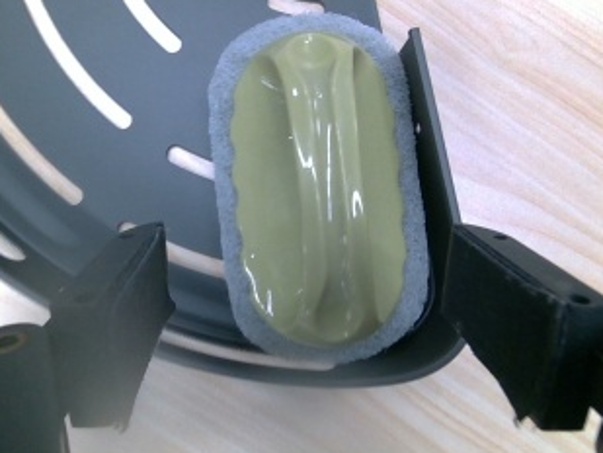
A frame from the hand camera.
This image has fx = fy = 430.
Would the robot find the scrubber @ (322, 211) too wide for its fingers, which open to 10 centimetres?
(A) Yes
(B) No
B
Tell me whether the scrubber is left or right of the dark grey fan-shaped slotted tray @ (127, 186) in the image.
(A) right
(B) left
A
